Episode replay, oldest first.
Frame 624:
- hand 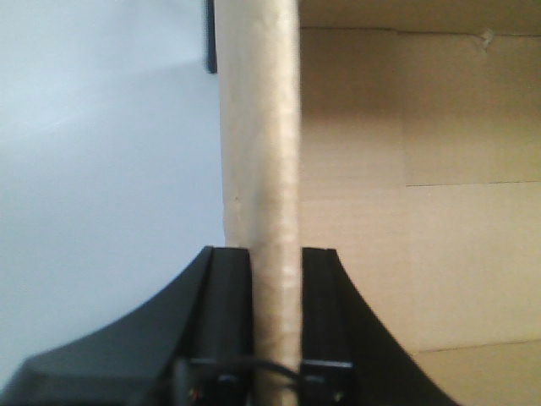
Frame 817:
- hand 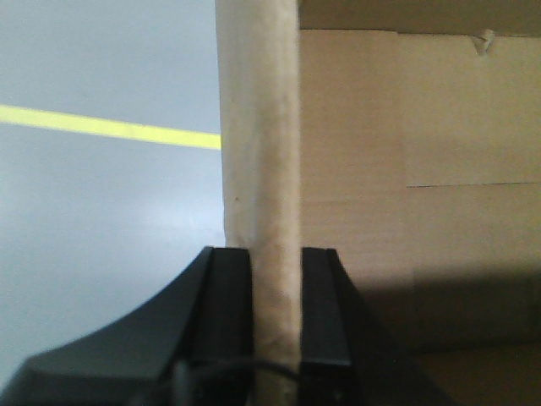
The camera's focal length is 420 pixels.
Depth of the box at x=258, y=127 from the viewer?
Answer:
about 0.085 metres
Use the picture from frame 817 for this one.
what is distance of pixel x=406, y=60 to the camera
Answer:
about 0.335 metres
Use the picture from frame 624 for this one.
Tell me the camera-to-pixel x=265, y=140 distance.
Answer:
about 0.098 metres
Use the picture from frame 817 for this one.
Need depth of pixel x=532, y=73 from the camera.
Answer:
about 0.354 metres
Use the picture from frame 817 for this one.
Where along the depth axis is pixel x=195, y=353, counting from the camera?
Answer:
about 0.074 metres
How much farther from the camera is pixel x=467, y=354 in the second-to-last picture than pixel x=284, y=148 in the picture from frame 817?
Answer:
0.244 metres
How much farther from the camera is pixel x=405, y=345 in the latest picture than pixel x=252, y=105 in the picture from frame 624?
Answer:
0.203 metres
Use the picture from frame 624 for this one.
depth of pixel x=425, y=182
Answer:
about 0.332 metres
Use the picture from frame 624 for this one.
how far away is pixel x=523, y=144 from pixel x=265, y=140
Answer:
about 0.345 metres
